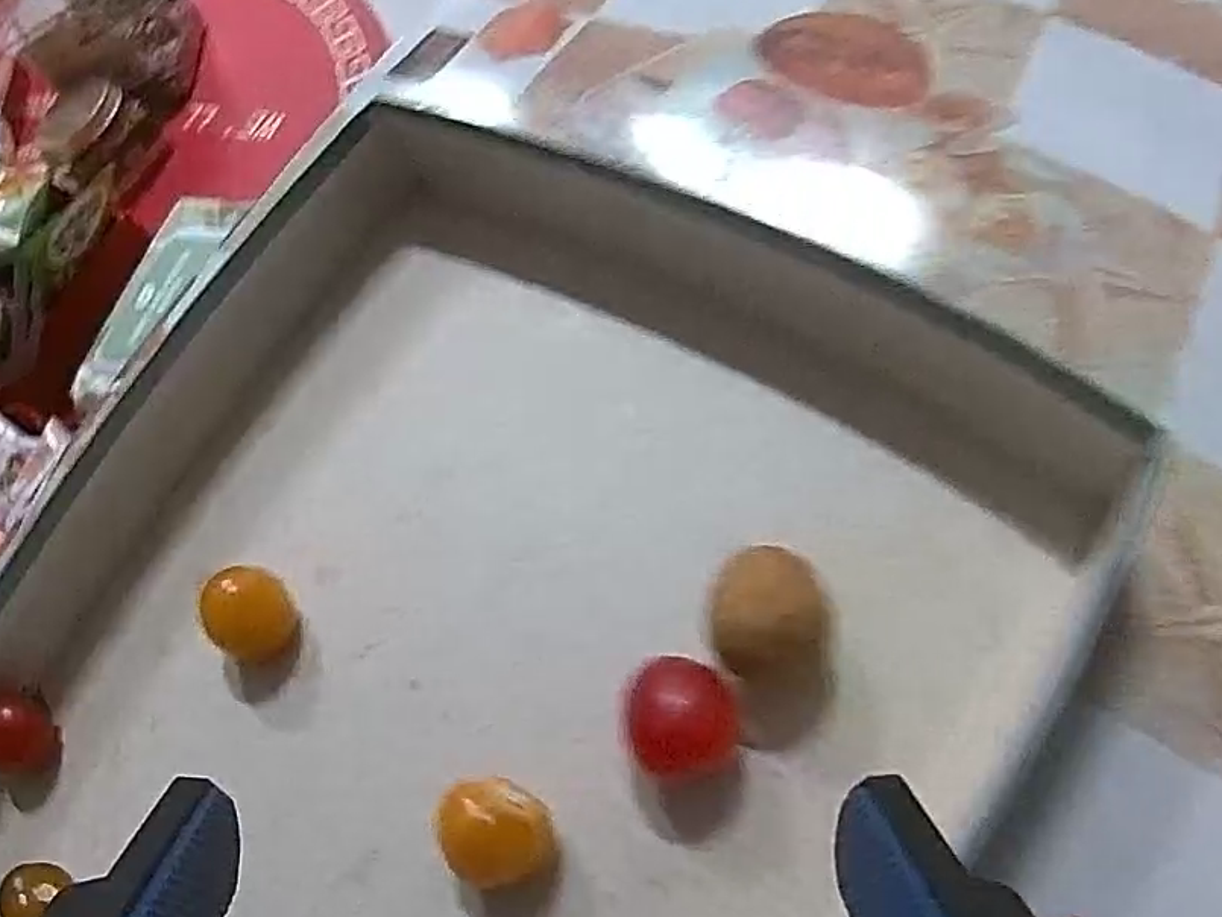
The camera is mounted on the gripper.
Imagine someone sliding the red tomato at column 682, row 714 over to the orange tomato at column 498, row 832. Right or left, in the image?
Left

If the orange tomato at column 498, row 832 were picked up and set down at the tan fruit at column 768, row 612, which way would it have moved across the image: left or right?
Right

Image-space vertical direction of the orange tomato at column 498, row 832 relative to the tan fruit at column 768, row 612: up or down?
Down

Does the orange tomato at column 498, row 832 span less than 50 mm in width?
Yes

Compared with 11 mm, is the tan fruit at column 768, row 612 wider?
Yes

